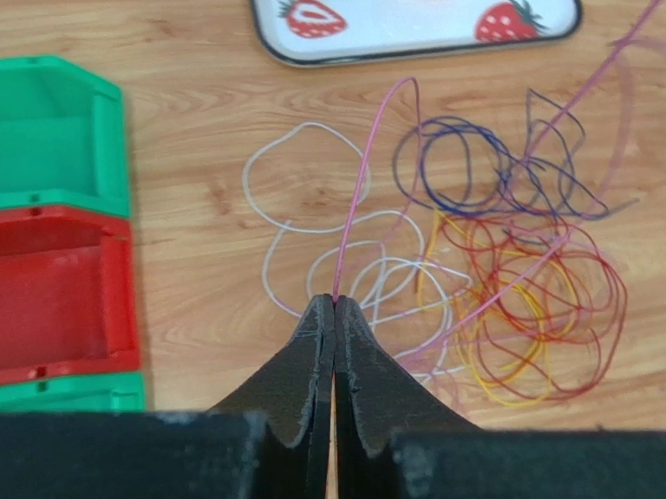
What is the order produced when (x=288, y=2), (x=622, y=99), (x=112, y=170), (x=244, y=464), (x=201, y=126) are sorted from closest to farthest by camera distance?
(x=244, y=464)
(x=112, y=170)
(x=201, y=126)
(x=288, y=2)
(x=622, y=99)

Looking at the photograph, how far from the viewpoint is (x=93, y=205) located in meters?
0.426

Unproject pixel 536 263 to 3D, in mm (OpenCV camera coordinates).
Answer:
(193, 14, 533)

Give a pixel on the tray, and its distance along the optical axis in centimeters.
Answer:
(336,22), 56.3 centimeters

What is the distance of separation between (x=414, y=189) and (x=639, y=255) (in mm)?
236

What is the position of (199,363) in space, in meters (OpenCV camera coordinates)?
(-0.110, 0.094, 0.466)

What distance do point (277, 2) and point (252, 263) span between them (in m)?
0.269

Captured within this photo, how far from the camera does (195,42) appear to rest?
1.765ft

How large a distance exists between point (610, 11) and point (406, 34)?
24.9 centimetres

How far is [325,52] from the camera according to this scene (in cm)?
55.2

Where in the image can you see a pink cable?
(356, 196)

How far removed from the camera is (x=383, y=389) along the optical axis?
86 millimetres

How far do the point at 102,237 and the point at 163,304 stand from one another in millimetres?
76

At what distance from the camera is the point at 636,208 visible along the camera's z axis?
56.6 cm

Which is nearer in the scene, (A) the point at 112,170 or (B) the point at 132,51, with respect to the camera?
(A) the point at 112,170

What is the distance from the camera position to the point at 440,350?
0.499 meters

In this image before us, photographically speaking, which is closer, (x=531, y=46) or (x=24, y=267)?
(x=24, y=267)

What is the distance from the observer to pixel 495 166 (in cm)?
55.3

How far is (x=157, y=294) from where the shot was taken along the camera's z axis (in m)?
0.474
